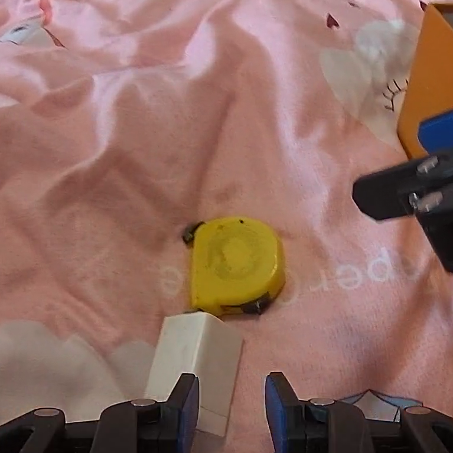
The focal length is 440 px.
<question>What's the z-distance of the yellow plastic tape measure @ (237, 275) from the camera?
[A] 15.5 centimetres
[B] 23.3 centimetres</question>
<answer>B</answer>
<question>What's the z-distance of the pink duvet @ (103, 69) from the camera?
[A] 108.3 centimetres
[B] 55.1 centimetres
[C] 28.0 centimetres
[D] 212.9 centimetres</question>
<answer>C</answer>
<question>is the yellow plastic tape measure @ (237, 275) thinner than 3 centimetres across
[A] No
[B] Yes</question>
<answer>A</answer>
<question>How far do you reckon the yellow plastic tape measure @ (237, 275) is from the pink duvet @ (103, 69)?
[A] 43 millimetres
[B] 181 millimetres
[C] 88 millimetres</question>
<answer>B</answer>
